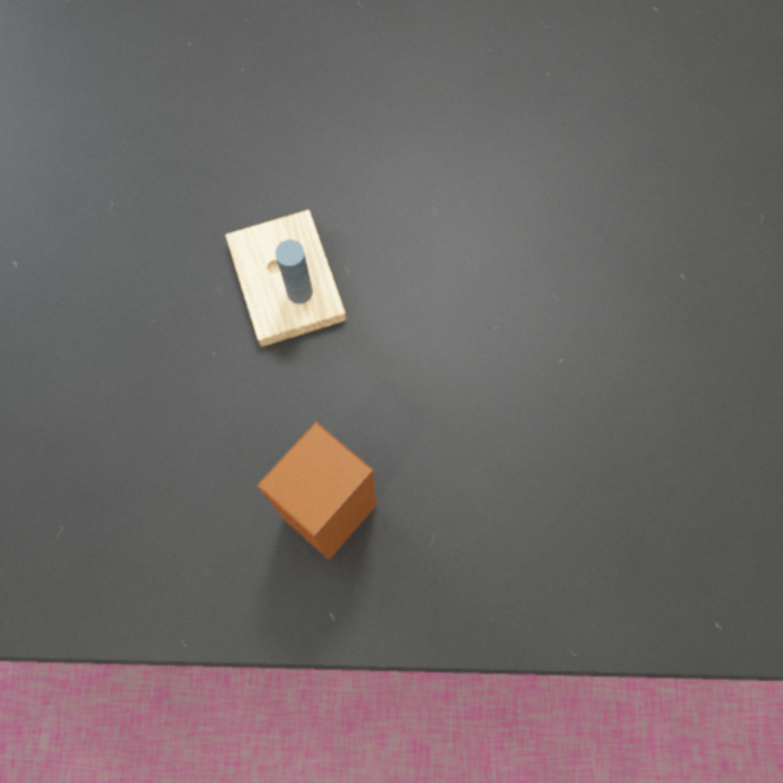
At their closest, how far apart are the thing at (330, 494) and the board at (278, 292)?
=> About 0.07m.
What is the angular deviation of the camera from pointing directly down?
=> About 18°.
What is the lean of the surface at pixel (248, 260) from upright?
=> About 90°.
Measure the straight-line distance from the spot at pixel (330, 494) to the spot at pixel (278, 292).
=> About 0.15m.
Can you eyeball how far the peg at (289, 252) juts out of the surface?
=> About 0.04m.
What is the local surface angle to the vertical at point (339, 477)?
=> About 90°.
